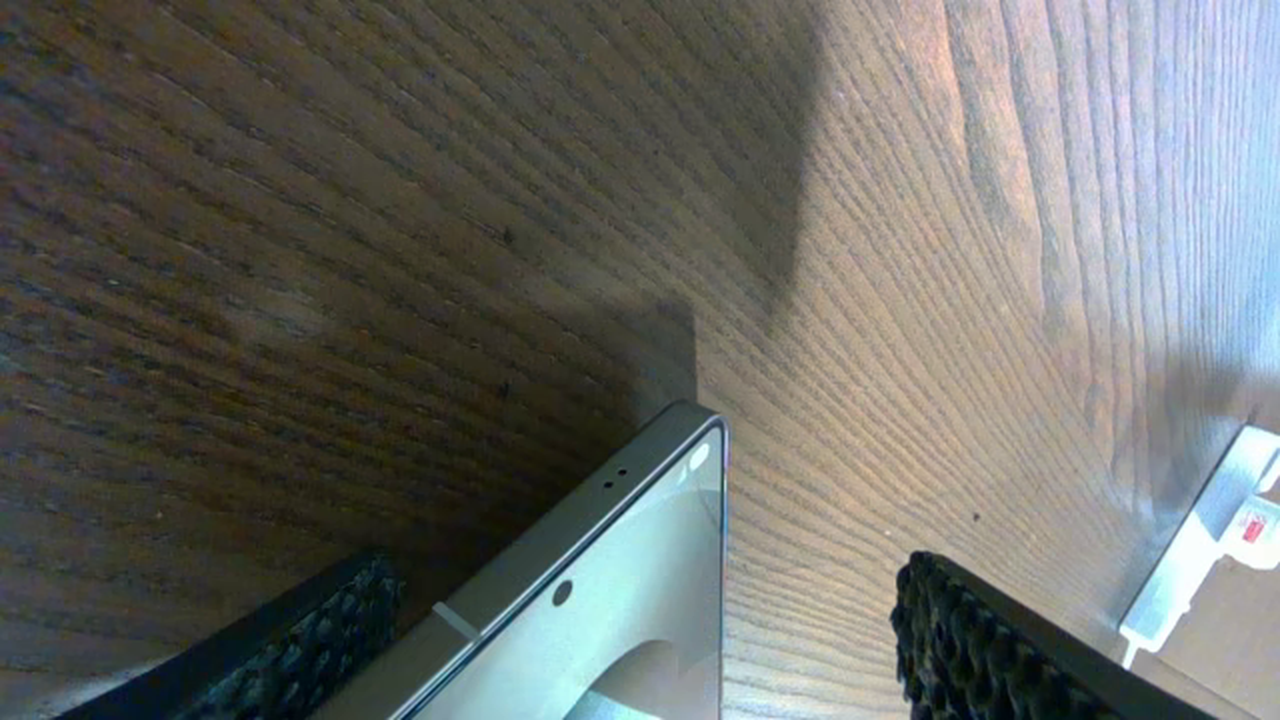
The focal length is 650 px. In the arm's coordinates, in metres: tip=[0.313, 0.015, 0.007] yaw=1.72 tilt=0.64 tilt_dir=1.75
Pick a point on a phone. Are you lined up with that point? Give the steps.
Phone: pixel (575, 637)
Where the gripper would land if it went straight down: (627, 578)
Offset right in the image ≈ -0.011 m
Offset up in the image ≈ -0.002 m
Image right, in the arm's axes = (cos(yaw), sin(yaw)) = (cos(1.72), sin(1.72)) = (-0.149, 0.989)
Image up, in the arm's axes = (-sin(yaw), cos(yaw)) = (-0.989, -0.149)
Move = offset right * image right + offset up * image up = -0.011 * (-0.149, 0.989) + (-0.002) * (-0.989, -0.149) = (0.004, -0.011) m
Goal = tip + move = (0.313, 0.015) + (0.004, -0.011) = (0.317, 0.004) m
Length of the move = sqrt(0.004^2 + (-0.011)^2) = 0.012 m
Lined up (within 0.02 m)? 0.012 < 0.02, so yes
